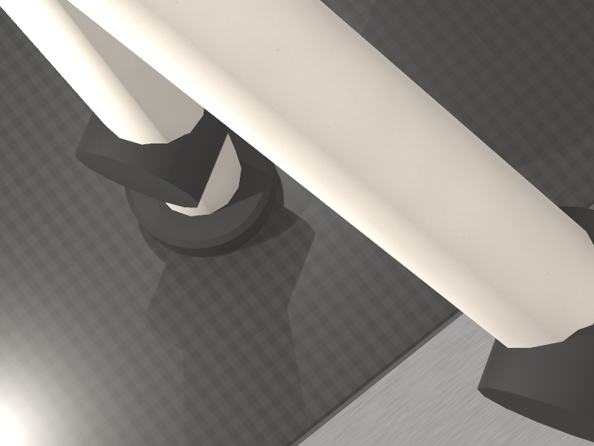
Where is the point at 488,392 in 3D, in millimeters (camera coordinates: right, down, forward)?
(76, 67, 556)

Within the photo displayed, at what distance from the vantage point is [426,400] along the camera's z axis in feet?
5.358

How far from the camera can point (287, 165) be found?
49.1 cm

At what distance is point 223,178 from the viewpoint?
2.704ft

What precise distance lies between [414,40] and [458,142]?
1.397 feet

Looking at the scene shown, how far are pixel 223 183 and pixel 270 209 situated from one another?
0.219 feet

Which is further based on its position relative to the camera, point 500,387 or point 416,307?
point 416,307

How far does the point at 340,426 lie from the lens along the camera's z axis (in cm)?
163.4

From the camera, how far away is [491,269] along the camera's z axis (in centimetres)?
51.0

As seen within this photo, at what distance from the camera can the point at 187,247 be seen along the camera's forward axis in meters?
0.864

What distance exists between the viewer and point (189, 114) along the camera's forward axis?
0.710 m

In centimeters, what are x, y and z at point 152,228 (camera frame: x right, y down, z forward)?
(-8.9, 0.3, 86.6)

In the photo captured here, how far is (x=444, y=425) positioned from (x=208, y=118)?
0.966 metres

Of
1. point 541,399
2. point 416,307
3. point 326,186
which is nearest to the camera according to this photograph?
point 326,186

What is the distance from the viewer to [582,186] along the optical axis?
0.885m

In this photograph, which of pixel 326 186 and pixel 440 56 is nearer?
pixel 326 186

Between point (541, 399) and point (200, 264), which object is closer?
point (541, 399)

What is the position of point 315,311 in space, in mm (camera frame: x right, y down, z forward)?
(12, 55, 880)

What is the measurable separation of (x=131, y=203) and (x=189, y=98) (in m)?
0.186

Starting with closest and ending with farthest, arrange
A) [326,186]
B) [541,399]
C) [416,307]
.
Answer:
[326,186]
[541,399]
[416,307]

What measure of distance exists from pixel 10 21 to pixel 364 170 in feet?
1.700

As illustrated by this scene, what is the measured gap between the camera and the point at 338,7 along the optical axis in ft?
3.035

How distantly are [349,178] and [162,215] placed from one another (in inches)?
15.44
